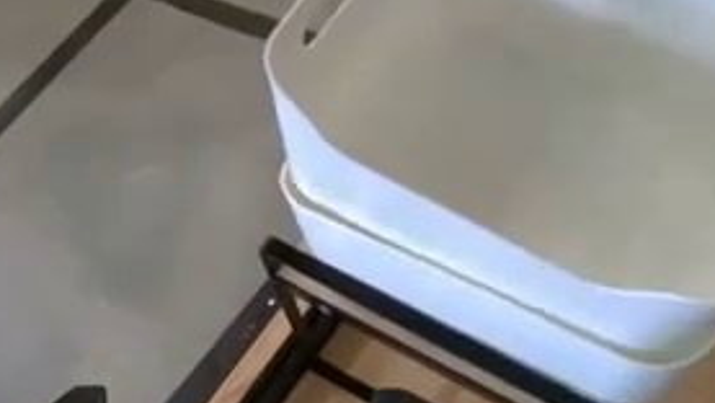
(1) I want to know how far the point at (117, 344) is from the camera. Answer in mm.
Solution: 1634
(2) how far apart the point at (117, 344) and the point at (494, 277)
Answer in mm.
Solution: 1416
(3) Kindly provide the distance between the point at (403, 373) and the point at (556, 86). Answer in mm.
Solution: 245
(4) Could you figure out which of the point at (494, 277) and the point at (153, 282) is farther away?
Solution: point at (153, 282)
(5) depth from camera for the point at (323, 99)
Answer in mm.
Solution: 385
(6) Estimate the real-world distance between the point at (323, 99) and the point at (89, 99). Answer in mm.
Solution: 1823
(7) When you look at this picture and think about how far things are from the camera, which would you say is nearer, the point at (403, 373) or the point at (89, 99)?
Solution: point at (403, 373)
